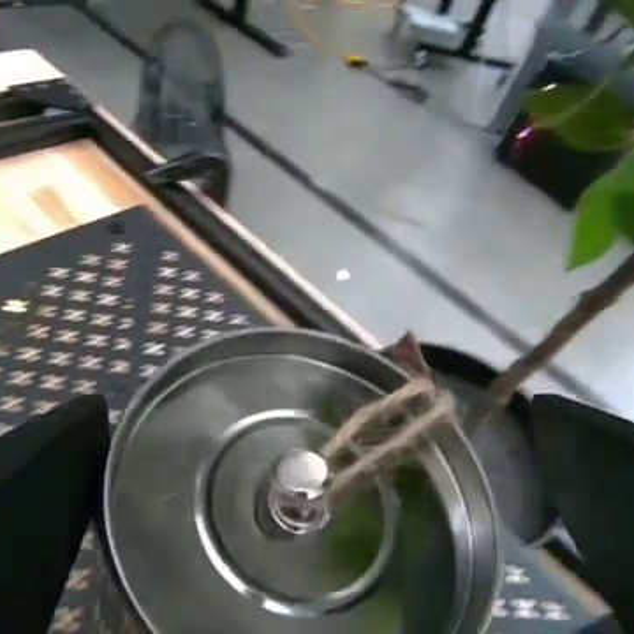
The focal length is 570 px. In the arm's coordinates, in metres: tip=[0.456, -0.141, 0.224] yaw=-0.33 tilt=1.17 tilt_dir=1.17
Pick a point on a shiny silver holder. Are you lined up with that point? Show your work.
Shiny silver holder: pixel (293, 485)
Going straight down, the gripper lands at: (318, 451)
Error right in the image ≈ -0.005 m
Error up in the image ≈ -0.009 m
Image right, in the arm's axes = (cos(yaw), sin(yaw)) = (cos(-0.33), sin(-0.33)) = (0.946, -0.324)
Image up, in the arm's axes = (-sin(yaw), cos(yaw)) = (0.324, 0.946)
Move = error right × image right + error up × image up = -0.005 × (0.946, -0.324) + (-0.009) × (0.324, 0.946) = (-0.008, -0.007) m
New position = tip + move = (0.456, -0.141) + (-0.008, -0.007) = (0.448, -0.148) m
Distance to move = √((-0.008)² + (-0.007)²) = 0.011 m
Lined up (within 0.02 m)? 0.011 < 0.02, so yes
